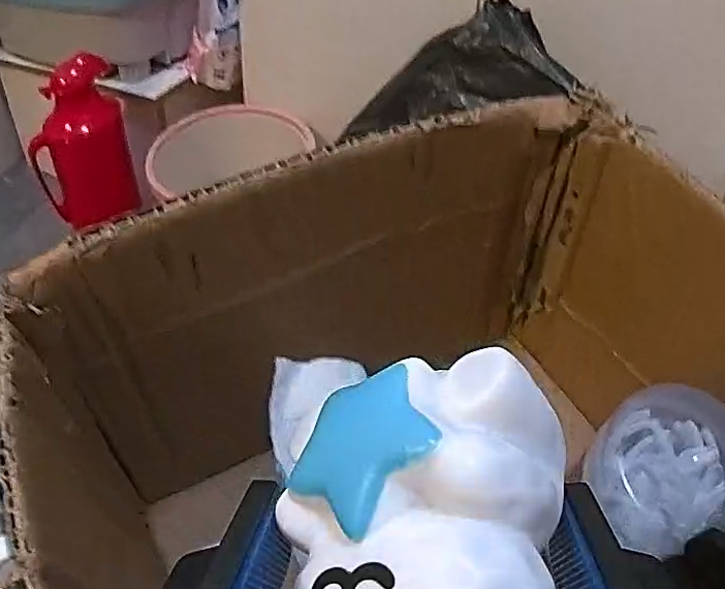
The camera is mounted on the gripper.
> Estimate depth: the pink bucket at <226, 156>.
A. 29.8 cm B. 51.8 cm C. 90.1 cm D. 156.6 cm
C
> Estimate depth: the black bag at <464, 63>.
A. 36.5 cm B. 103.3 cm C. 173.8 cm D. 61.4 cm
D
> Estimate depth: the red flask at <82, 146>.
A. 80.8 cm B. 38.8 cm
A
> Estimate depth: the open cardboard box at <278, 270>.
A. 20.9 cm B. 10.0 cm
A
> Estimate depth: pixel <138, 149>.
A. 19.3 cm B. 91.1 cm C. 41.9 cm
B
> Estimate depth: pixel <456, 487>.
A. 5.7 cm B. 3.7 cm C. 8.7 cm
C
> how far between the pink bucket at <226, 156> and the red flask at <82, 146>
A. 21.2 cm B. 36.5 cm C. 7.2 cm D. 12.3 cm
A
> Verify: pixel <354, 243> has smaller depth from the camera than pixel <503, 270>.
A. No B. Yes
B
